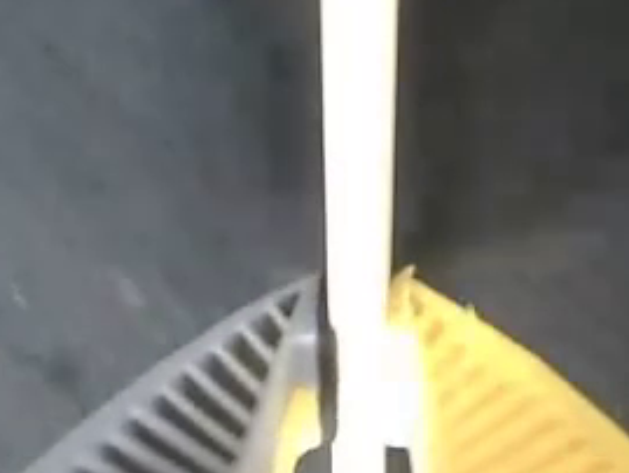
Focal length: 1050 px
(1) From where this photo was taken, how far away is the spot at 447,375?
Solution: 0.113 metres.
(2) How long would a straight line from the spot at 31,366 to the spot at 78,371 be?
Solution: 0.006 metres.
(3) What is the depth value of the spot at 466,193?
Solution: 0.131 metres.
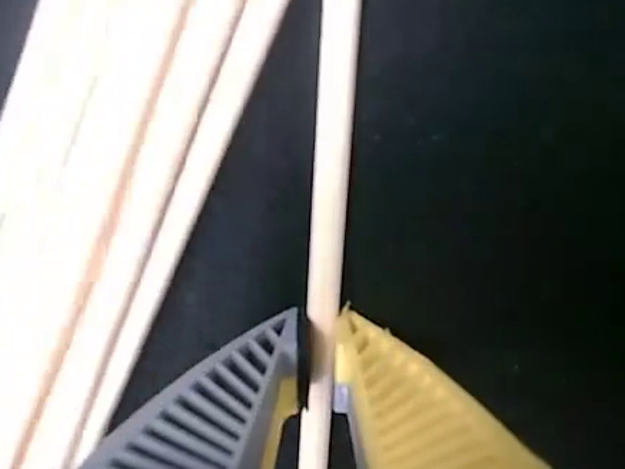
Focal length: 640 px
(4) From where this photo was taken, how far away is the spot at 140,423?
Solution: 0.098 metres.
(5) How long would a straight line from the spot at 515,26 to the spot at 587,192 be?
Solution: 0.032 metres.
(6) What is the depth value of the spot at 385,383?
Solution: 0.106 metres.
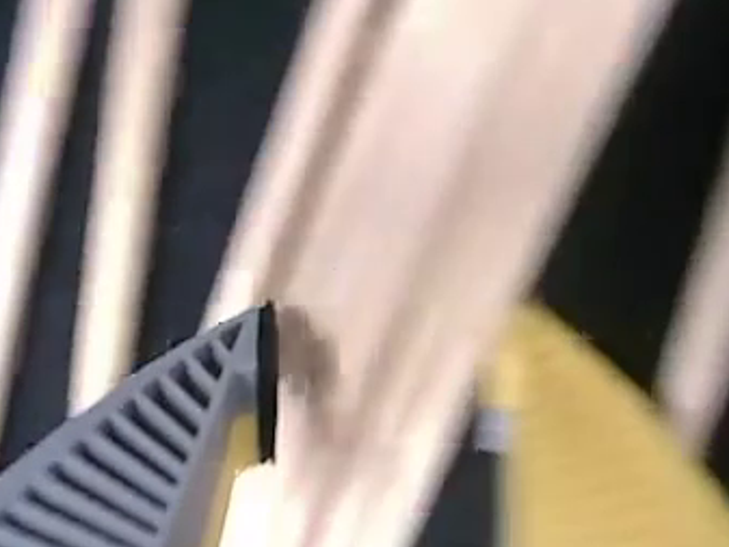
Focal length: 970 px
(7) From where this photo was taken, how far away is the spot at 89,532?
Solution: 0.093 metres.
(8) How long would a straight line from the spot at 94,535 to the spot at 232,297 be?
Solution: 0.062 metres.
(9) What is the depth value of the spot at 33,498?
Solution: 0.097 metres.
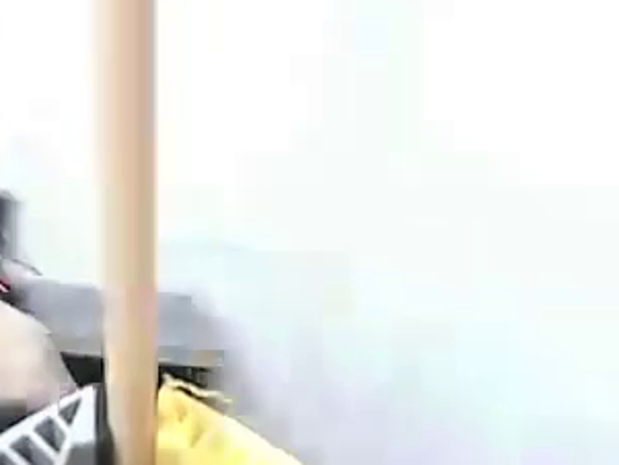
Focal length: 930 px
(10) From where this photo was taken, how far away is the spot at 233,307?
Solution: 1.784 metres.
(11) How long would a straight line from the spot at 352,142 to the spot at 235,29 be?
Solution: 0.445 metres.
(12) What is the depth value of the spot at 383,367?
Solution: 1.419 metres.
